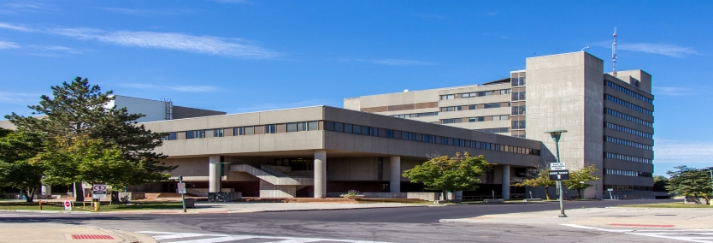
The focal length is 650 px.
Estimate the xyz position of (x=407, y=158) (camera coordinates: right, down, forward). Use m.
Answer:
(6.15, 4.50, 79.08)

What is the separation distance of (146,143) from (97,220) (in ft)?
103

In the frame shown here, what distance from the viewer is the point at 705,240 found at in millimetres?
17279

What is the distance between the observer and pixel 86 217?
31313 millimetres

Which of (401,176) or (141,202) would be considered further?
(401,176)

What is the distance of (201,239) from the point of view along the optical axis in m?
17.7

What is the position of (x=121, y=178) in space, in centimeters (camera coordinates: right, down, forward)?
(-1678, 407, 4694)

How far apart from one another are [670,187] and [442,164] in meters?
20.1

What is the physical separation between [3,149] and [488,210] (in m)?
38.3

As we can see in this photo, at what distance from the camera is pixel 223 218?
97.6ft

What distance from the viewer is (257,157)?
74925mm

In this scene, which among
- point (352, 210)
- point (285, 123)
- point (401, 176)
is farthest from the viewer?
point (401, 176)

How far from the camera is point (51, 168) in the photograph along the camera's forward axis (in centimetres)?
4636

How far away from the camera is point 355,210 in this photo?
4367 centimetres

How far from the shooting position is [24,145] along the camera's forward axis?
175 feet

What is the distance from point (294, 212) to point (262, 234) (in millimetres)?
19342

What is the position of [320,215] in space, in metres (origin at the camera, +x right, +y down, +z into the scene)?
(-1.90, 4.90, 34.28)

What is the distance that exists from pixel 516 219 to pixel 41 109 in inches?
1939

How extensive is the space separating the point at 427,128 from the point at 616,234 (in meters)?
56.6

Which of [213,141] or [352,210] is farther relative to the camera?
[213,141]

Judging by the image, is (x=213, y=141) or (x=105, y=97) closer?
(x=105, y=97)

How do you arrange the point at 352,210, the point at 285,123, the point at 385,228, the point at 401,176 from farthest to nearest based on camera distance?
1. the point at 401,176
2. the point at 285,123
3. the point at 352,210
4. the point at 385,228

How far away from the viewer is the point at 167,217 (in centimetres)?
3100
